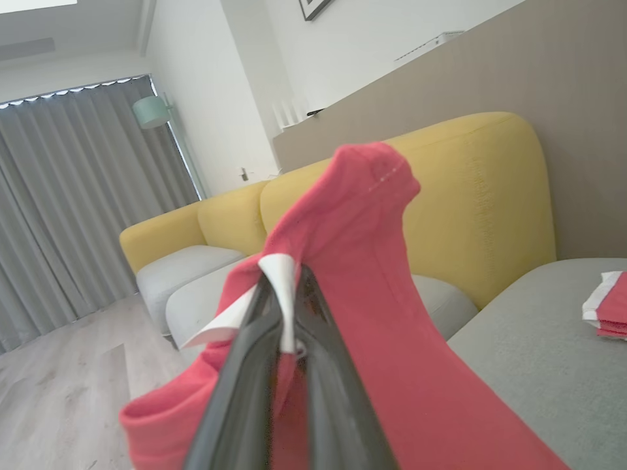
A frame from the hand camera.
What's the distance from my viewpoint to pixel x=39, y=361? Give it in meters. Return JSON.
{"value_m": 2.010}
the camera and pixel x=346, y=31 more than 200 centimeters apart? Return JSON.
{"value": false}
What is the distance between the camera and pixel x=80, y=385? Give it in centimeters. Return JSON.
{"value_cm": 150.6}
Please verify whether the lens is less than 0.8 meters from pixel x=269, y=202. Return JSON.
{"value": false}
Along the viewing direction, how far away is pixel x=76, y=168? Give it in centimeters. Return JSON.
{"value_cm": 282.7}
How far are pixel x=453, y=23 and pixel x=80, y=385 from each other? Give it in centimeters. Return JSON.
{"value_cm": 230.2}
